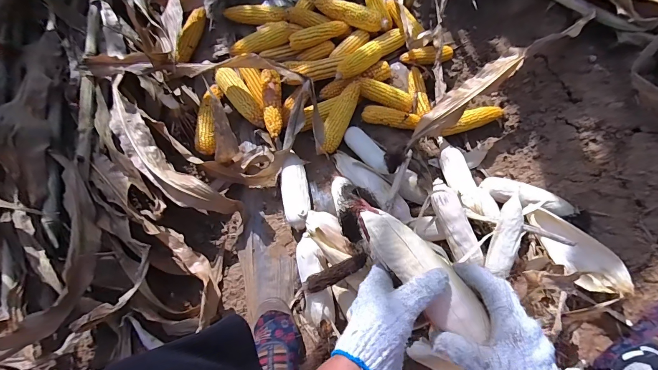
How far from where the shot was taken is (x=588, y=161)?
76.1 cm

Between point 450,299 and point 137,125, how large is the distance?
2.376 ft

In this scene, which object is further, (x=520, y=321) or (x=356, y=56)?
(x=356, y=56)

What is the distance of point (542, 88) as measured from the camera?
847 mm

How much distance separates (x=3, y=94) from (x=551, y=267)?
45.85 inches

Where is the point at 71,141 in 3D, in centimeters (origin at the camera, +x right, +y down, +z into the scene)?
(-56.9, -9.7, 75.4)

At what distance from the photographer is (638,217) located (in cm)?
68.7

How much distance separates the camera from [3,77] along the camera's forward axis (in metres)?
0.748

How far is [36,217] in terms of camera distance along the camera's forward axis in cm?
67.8

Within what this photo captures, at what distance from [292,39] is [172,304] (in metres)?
0.696

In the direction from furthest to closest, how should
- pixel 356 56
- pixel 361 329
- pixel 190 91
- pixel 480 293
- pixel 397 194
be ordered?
pixel 190 91, pixel 356 56, pixel 397 194, pixel 480 293, pixel 361 329

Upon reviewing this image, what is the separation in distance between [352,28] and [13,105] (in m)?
0.810

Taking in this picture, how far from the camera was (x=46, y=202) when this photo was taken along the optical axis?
699 mm

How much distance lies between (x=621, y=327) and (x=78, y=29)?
1370mm

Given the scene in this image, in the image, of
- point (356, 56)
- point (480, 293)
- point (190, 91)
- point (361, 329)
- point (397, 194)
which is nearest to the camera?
point (361, 329)

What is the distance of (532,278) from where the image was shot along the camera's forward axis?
0.456 metres

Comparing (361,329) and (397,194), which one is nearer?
(361,329)

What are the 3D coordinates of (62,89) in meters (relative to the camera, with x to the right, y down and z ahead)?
(-0.620, -0.225, 0.792)

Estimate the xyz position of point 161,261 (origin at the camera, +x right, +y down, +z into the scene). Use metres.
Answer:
(-0.368, 0.169, 0.750)

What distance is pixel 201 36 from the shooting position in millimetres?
966

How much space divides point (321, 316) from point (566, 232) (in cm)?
53.2

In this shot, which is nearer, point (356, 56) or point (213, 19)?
point (356, 56)

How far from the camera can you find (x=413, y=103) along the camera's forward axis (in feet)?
2.747
